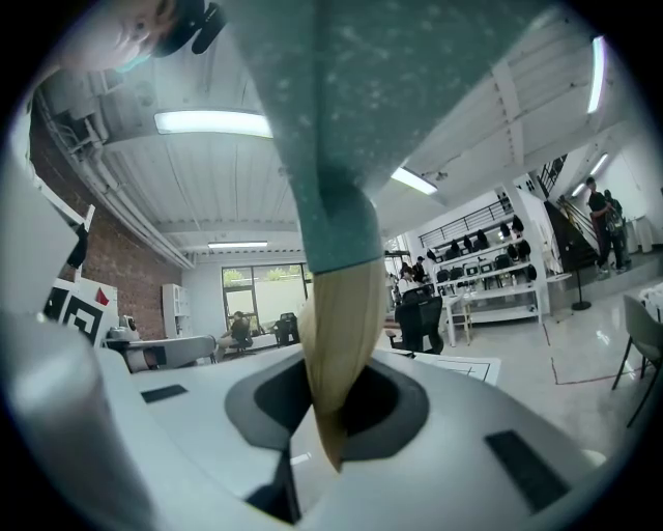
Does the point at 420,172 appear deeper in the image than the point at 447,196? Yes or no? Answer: no
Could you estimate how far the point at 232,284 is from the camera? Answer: about 4.11 m
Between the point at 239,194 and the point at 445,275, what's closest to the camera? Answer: the point at 239,194
